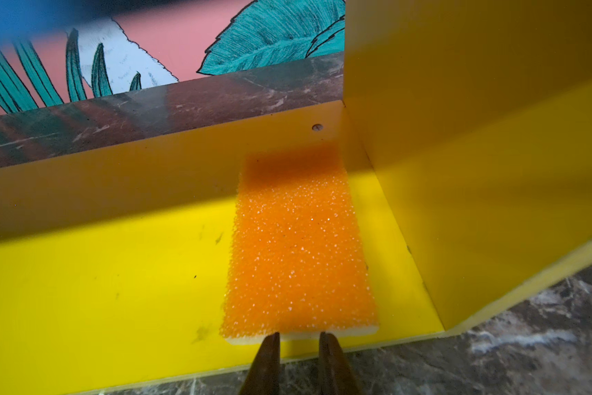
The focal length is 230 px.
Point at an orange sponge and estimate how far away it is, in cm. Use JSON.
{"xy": [298, 291], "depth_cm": 12.6}
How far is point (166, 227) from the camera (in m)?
0.171
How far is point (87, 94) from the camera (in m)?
0.376
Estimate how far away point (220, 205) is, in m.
0.172
